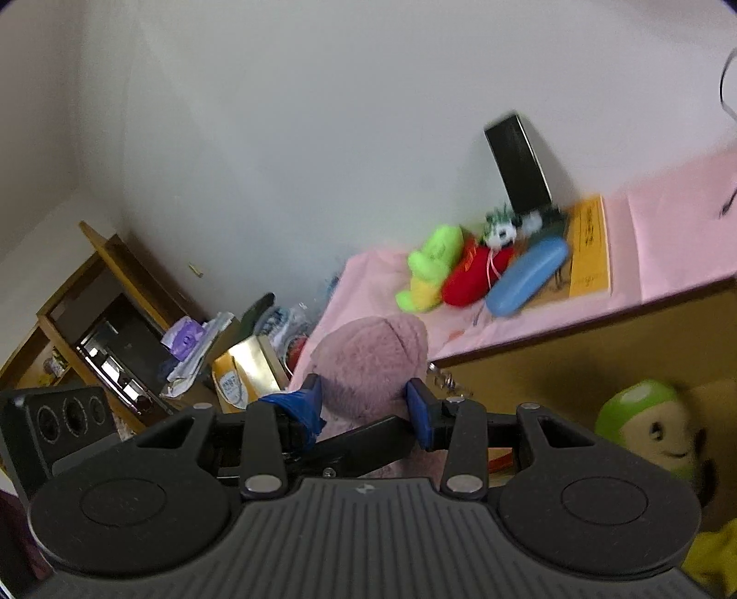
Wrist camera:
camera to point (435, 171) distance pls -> 602 millimetres
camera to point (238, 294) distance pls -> 1427 millimetres
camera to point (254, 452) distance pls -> 66 millimetres
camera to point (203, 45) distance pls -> 583 millimetres
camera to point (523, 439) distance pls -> 75 millimetres
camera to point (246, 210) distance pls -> 970 millimetres
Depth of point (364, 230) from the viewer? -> 804 millimetres
